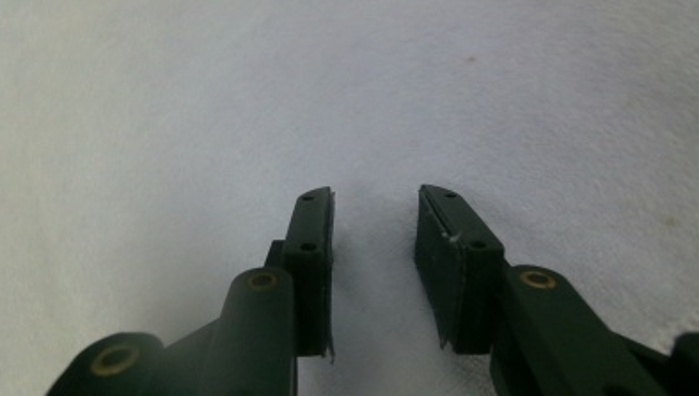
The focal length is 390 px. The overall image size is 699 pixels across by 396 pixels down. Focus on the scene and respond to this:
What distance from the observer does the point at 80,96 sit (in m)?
0.20

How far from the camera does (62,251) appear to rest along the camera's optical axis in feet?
0.55

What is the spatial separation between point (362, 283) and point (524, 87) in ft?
0.30

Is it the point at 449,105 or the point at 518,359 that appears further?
the point at 449,105

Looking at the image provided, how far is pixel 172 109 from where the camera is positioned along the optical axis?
7.16 inches

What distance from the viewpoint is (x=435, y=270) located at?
89 mm

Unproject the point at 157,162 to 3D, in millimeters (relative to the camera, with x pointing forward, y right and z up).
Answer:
(173, -88, 16)

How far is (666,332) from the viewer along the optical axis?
0.352 feet

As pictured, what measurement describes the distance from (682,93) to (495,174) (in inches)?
2.60

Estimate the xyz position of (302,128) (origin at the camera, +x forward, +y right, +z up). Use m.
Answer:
(0.161, -0.020, 0.029)

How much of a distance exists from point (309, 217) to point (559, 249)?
0.08 meters

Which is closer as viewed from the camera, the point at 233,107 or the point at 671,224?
the point at 671,224

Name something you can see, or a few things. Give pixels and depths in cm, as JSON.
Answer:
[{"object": "cloth", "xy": [233, 91], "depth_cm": 17.6}]

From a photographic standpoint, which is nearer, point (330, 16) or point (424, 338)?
point (424, 338)

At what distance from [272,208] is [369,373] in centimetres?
7.0

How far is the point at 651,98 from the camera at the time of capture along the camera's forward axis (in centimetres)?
13.2

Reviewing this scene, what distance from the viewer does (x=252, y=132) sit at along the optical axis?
166mm

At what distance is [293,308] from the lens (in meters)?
0.06
